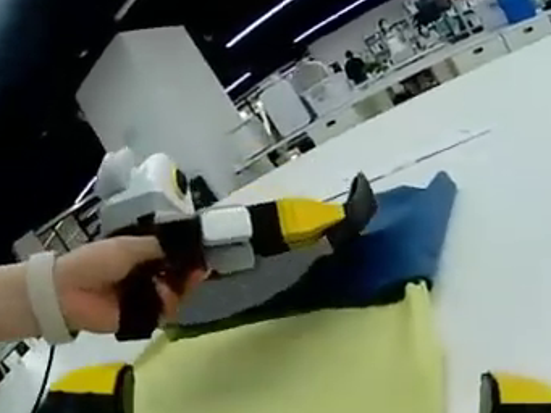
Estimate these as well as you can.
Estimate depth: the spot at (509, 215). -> Approximately 203 mm.
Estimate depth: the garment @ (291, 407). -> Approximately 174 mm.
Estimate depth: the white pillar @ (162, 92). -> Approximately 2826 mm.
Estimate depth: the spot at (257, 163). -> Approximately 2960 mm.
